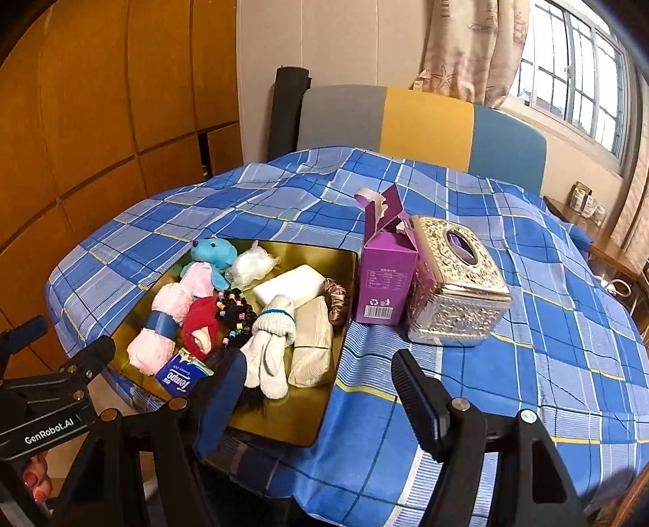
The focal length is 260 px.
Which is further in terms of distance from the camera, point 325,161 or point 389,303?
point 325,161

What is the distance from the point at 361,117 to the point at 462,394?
104.4 centimetres

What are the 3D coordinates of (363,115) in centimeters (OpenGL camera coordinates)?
(16.6, 62.4, -94.0)

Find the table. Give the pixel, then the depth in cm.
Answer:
[532,346], 29.0 cm

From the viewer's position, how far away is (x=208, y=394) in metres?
0.075

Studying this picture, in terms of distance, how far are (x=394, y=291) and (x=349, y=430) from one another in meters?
0.163

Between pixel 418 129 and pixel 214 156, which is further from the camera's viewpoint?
pixel 214 156

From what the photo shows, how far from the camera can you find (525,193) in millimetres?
763

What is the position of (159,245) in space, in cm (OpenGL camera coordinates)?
(-37.6, 4.8, -49.8)

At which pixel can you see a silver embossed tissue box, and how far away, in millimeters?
(457, 292), 243 millimeters

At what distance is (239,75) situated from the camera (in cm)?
116.0

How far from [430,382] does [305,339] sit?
204 millimetres

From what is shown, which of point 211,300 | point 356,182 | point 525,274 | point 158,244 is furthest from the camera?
point 356,182

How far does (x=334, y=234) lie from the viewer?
1.649 ft

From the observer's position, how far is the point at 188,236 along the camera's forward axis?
1.704 ft

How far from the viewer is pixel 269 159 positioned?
4.108 feet

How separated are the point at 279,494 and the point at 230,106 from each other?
1624mm

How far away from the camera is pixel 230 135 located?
1.278m

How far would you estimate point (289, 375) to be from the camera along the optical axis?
259 millimetres

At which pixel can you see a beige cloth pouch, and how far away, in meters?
(314, 346), 0.267 meters
